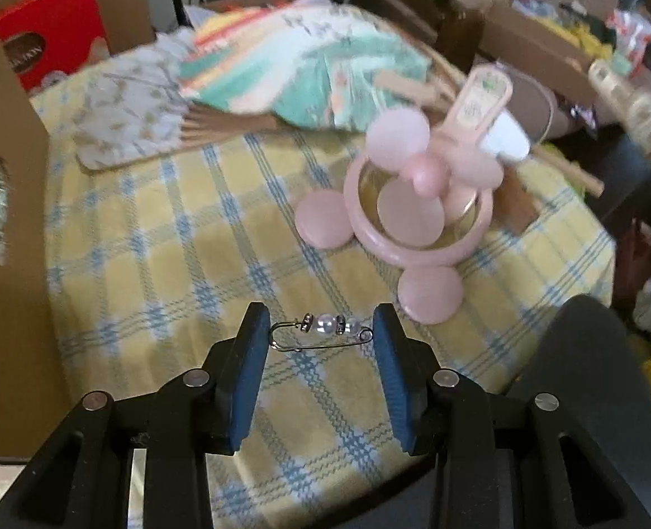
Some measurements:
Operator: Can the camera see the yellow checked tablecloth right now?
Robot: yes
